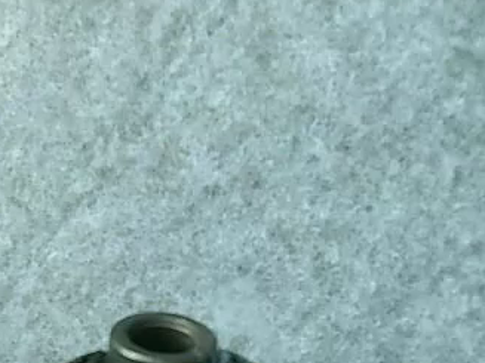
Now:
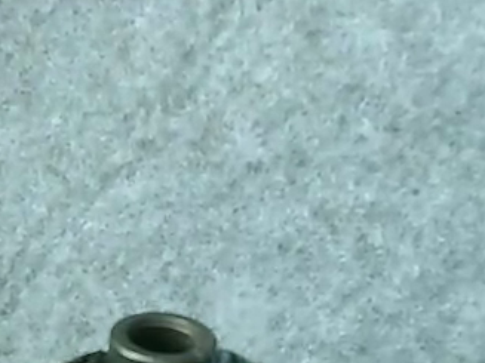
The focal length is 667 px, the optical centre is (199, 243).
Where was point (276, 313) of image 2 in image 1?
[238, 333]
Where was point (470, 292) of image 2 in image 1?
[426, 305]
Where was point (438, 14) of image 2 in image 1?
[382, 32]
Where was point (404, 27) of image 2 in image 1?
[350, 47]
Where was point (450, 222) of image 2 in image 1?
[403, 237]
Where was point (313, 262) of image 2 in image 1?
[272, 282]
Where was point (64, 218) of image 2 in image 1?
[28, 249]
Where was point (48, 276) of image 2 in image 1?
[14, 307]
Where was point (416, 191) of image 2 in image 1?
[369, 208]
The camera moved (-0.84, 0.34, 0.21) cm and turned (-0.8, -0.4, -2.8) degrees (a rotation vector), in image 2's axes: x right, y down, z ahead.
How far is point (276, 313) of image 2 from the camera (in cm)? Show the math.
Match in image 1: (238, 333)
Lens distortion: small
With the camera's turn undone = (238, 333) rotated by (0.8, 0.4, 2.8) degrees = (238, 325)
Parallax in x = 238 - 276 = -38 px
Pixels from centre = 238 - 199 = 39 px
Depth = (focal length * move right - pixels from centre * move ahead) / parallax = (667 * (-0.84) - 39 * 0.21) / (-38) = (-560.28 - 8.19) / (-38) = -568.47 / (-38) = 15.0 cm
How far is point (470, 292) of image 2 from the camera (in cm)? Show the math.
Match in image 1: (426, 305)
Lens distortion: small
With the camera's turn undone = (426, 305) rotated by (0.8, 0.4, 2.8) degrees = (428, 307)
Parallax in x = 428 - 470 = -42 px
Pixels from centre = 428 - 199 = 229 px
Depth = (focal length * move right - pixels from centre * move ahead) / parallax = (667 * (-0.84) - 229 * 0.21) / (-42) = (-560.28 - 48.09) / (-42) = -608.37 / (-42) = 14.5 cm
